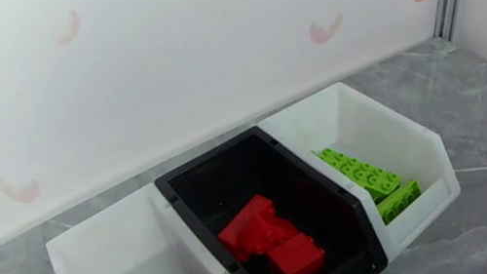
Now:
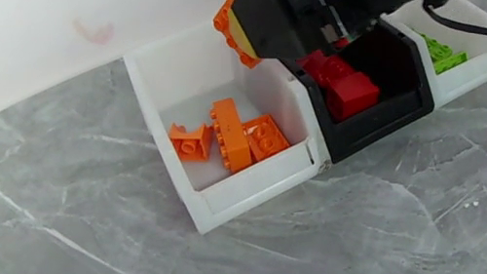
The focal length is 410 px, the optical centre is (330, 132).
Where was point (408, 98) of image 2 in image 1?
[358, 262]
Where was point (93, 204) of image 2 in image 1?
out of view
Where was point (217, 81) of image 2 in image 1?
[150, 252]
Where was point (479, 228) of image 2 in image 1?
out of view
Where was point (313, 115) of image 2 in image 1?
out of view
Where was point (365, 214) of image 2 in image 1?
out of view
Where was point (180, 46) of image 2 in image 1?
[102, 227]
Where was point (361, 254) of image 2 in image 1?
out of view
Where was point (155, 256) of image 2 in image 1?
out of view
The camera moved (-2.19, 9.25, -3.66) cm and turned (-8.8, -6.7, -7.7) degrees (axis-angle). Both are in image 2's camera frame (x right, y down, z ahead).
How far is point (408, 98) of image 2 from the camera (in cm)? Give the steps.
Same point in image 1: (358, 262)
Lens distortion: too large to triangulate
Depth by eye ≈ 37.1 cm
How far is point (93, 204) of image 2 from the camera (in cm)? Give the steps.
Same point in image 1: out of view, so can't triangulate
Depth by eye ≈ 32.3 cm
